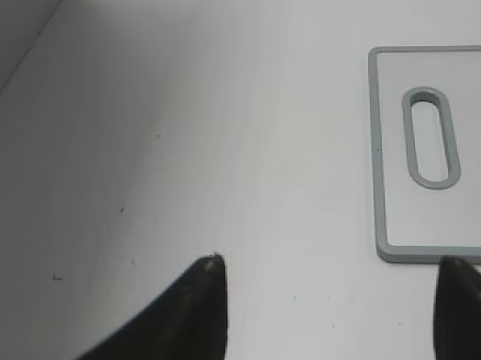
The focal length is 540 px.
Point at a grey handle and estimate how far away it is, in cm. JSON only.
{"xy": [423, 93], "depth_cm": 47.7}
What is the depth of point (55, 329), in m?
0.354
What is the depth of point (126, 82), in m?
0.506
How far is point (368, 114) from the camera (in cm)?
46.9
